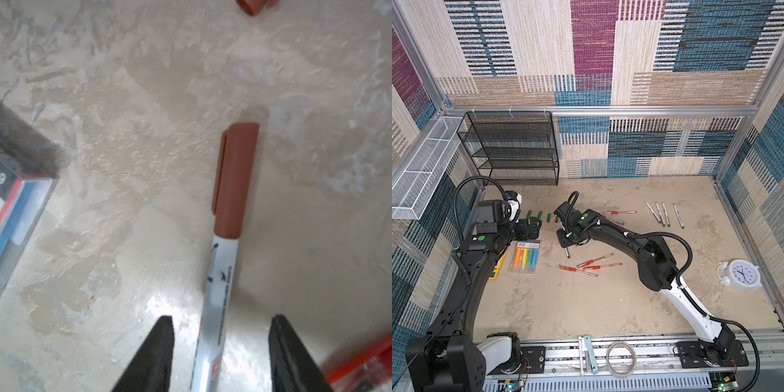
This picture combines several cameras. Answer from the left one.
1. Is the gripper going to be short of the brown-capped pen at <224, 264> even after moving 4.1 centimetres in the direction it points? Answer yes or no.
No.
